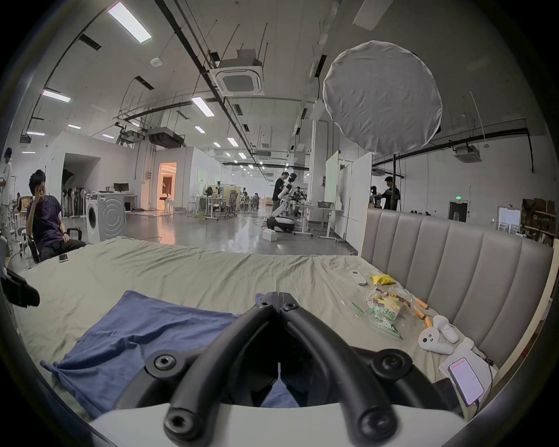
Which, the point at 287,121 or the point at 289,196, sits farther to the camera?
the point at 287,121

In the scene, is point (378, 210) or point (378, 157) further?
point (378, 157)

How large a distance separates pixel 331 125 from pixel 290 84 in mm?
2292

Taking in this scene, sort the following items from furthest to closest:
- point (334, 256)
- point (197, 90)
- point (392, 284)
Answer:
point (197, 90), point (334, 256), point (392, 284)

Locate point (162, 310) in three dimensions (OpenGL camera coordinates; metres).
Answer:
(-0.365, -0.269, -0.382)

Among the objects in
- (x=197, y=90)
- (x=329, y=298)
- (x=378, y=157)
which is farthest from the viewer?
(x=378, y=157)

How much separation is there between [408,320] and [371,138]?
114.3 cm

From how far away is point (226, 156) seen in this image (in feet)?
24.354

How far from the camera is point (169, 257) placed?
2.572ft

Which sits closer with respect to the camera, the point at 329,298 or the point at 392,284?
the point at 329,298

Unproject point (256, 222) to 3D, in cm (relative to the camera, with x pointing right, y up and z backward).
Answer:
(-75.4, 5.0, -541.0)

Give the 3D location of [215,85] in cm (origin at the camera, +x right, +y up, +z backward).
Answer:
(-169.7, 362.5, -313.2)

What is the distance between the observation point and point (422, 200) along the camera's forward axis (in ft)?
19.570

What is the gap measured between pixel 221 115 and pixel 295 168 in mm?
3941

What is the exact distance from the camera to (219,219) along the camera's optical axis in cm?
529.5

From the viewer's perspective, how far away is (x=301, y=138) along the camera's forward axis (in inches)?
269.00

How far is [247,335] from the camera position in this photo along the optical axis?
6.6cm

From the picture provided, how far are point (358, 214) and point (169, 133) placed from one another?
7260mm

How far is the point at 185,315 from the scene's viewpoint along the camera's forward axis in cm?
38.9

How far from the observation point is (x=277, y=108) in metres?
5.844

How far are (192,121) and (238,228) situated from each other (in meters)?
5.771

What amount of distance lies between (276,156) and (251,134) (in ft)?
5.776

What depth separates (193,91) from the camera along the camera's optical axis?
370.3 centimetres
